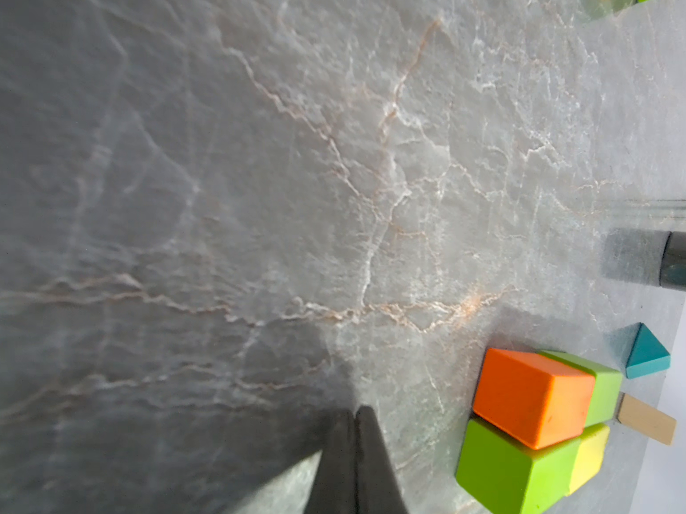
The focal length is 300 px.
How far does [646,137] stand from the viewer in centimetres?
24.9

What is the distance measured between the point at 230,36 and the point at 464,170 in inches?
3.51

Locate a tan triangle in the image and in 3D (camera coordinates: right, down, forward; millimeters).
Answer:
(647,418), at (341, 170, 332)

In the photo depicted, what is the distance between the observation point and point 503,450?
0.424 feet

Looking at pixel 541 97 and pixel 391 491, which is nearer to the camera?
pixel 391 491

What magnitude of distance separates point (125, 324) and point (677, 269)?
525 mm

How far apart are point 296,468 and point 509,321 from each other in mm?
123

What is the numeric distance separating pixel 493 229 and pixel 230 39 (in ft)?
0.392

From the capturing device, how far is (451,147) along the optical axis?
11.0 centimetres

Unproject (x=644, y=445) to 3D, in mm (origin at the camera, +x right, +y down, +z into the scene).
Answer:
(506, 296, 498)

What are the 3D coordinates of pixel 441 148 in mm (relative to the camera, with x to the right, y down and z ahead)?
(35, -36, 107)

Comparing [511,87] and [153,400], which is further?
[511,87]

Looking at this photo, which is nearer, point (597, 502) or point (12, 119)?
point (12, 119)

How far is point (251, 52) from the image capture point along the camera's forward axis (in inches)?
2.64

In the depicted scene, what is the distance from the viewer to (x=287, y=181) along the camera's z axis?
76mm

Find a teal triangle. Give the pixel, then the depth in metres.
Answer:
(647, 354), 0.321 metres

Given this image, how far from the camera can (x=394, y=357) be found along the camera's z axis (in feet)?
0.356

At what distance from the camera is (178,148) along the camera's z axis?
0.062 meters

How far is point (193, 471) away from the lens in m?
0.073
